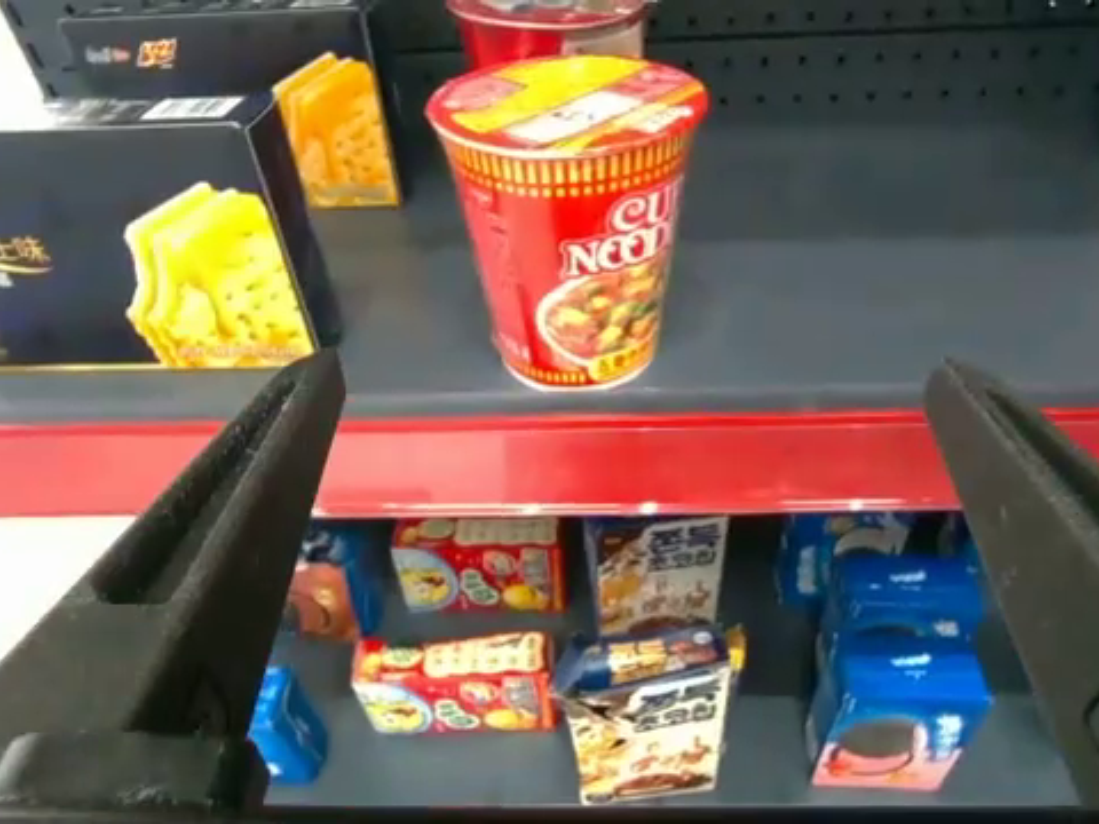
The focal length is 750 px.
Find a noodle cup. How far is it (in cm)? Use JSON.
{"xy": [573, 218], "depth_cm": 22.5}
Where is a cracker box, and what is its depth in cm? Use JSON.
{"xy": [95, 230], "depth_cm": 25.8}
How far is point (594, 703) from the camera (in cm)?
46.0
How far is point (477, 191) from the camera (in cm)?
23.1
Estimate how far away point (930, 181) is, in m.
0.408
